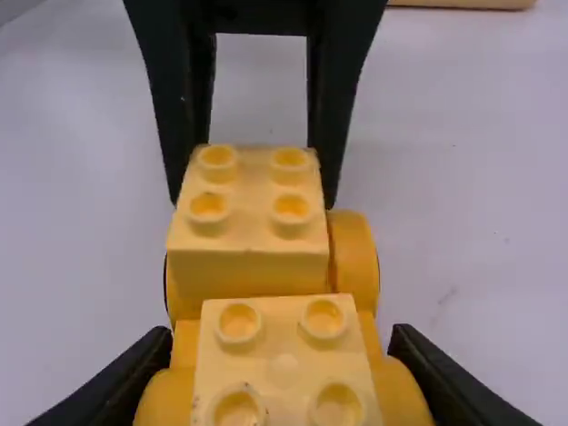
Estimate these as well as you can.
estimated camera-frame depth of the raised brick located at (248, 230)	76mm
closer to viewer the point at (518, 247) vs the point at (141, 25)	the point at (141, 25)
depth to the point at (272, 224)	76mm
